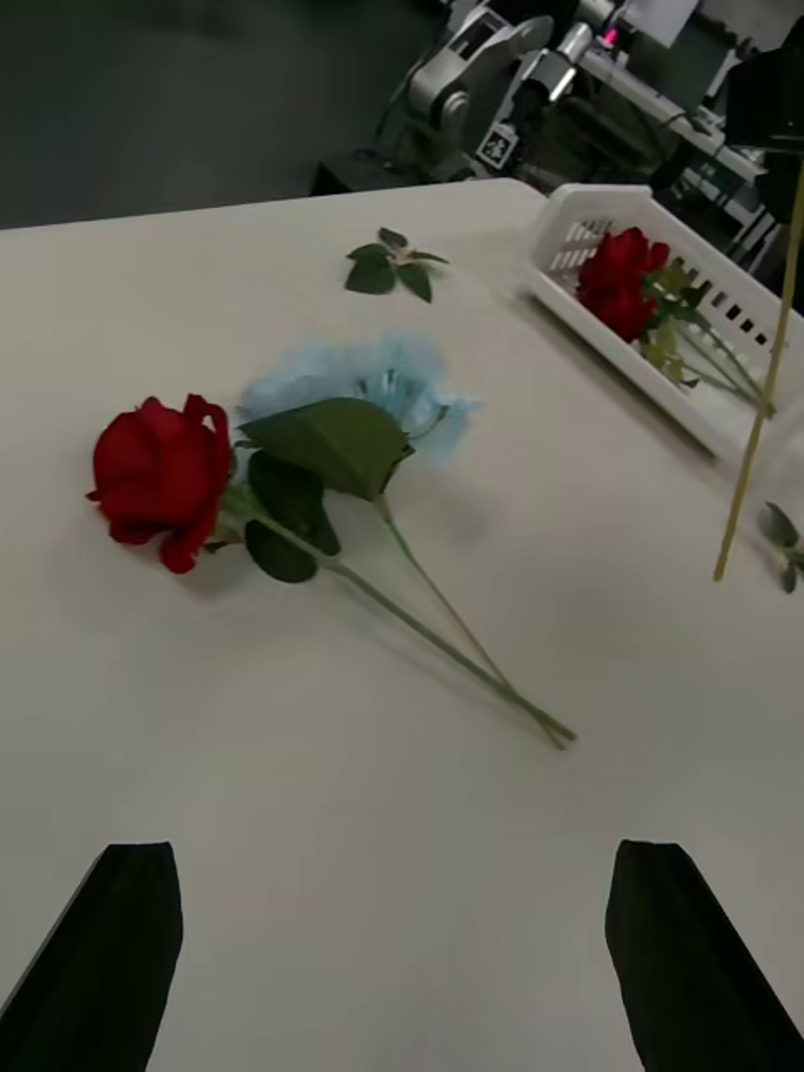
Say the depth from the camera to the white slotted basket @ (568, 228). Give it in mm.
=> 781 millimeters.
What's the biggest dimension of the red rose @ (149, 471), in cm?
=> 8.9 centimeters.
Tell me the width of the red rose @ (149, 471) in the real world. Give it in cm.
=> 6.3 centimeters.
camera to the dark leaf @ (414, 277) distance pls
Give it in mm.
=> 691 millimeters.
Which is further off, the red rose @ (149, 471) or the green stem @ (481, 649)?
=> The green stem.
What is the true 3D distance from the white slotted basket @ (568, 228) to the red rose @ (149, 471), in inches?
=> 25.8 inches.
